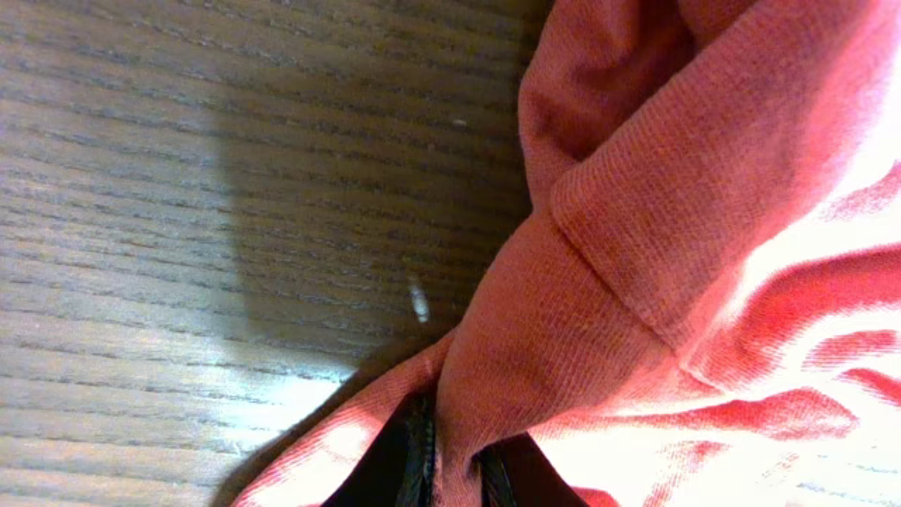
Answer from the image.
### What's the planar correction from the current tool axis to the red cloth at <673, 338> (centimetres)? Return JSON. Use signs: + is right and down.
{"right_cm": 4.0, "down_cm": -2.3}

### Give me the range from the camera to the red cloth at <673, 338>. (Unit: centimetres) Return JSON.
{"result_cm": 8.1}

